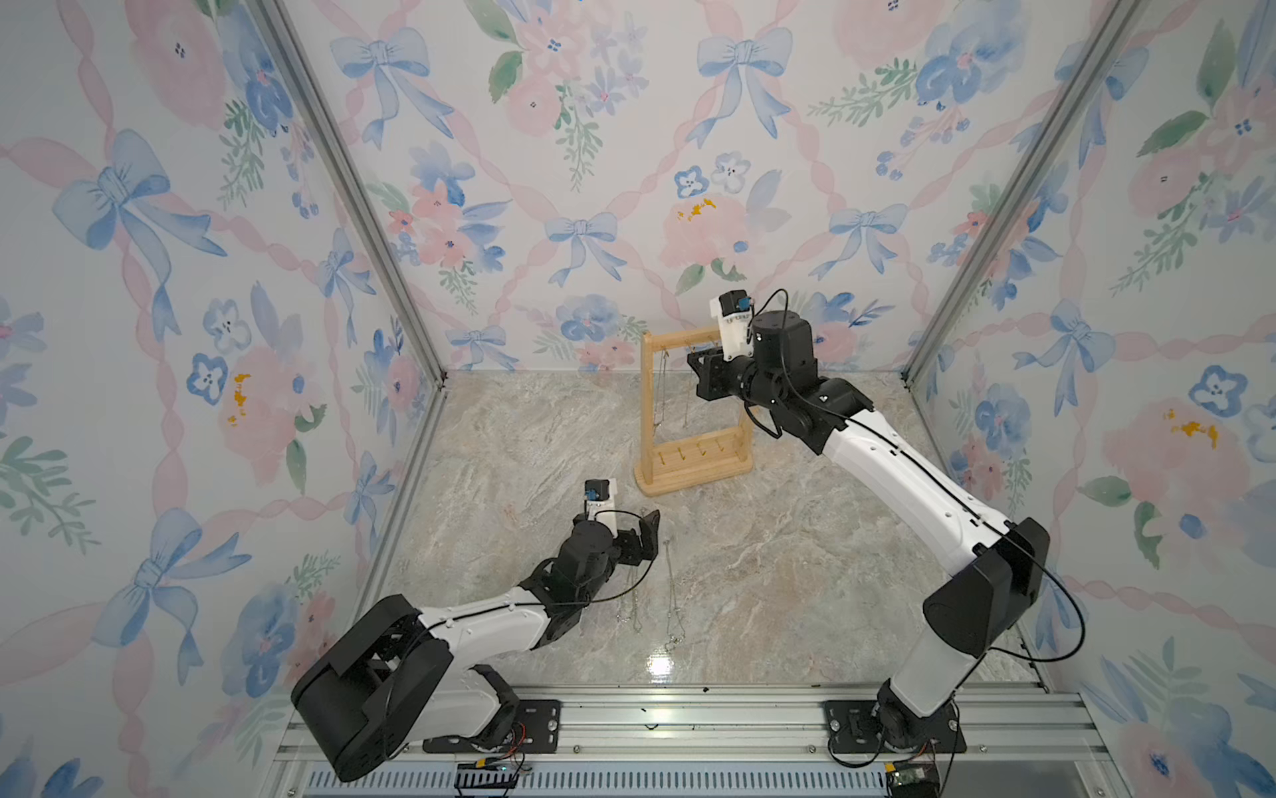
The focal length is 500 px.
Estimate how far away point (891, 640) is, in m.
0.84
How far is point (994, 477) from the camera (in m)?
0.99
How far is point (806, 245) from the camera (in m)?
1.01
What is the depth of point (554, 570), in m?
0.68
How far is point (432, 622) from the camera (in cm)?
47.8
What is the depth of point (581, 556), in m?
0.64
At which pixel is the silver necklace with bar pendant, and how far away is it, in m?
(664, 435), 1.114 m
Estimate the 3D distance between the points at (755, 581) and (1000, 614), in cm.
47.8
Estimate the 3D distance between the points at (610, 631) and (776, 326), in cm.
58.1
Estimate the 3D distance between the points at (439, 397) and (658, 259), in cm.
63.5
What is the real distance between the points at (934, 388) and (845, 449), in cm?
81.5
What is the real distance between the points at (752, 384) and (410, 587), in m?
0.71
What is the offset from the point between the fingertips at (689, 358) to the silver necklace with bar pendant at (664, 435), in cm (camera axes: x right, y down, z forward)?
-2.6, 12.7, 33.2
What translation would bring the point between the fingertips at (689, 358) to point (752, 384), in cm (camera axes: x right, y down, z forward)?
7.1, 5.2, -13.4
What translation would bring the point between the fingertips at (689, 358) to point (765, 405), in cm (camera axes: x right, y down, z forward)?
8.6, 7.9, -14.0
